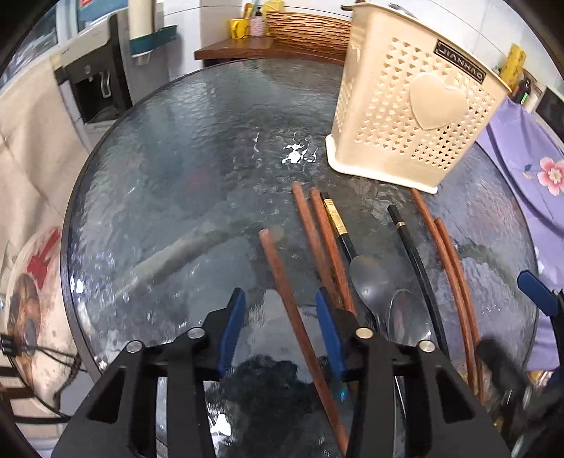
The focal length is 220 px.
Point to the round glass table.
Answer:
(183, 169)

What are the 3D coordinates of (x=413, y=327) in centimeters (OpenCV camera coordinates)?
(8.5, 5.9, 11.3)

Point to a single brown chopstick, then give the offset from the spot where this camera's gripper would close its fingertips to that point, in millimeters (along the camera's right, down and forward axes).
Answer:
[282,278], offset (0, -8, 9)

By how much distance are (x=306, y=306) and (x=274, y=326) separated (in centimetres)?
2.4

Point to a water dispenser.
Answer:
(98, 77)

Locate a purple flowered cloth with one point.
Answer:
(529,155)

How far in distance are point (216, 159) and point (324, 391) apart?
20.9 centimetres

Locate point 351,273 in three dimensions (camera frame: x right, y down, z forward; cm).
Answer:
(4.4, 2.3, 12.9)

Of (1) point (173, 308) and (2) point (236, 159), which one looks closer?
(1) point (173, 308)

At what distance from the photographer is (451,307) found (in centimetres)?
13.5

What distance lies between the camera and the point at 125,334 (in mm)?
107

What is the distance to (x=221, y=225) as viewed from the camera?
156mm

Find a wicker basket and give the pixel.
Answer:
(302, 28)

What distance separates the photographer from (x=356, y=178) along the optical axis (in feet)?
0.638

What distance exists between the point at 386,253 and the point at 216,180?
15.4 cm

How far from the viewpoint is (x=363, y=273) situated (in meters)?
0.127

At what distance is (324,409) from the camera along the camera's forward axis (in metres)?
0.098

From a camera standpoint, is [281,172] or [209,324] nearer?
[209,324]

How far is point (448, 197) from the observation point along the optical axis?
0.203 meters

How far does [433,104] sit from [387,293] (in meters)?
0.146

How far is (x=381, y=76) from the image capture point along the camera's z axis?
106 millimetres

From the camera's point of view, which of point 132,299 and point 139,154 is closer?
point 132,299

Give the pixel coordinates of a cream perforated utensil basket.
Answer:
(405, 116)
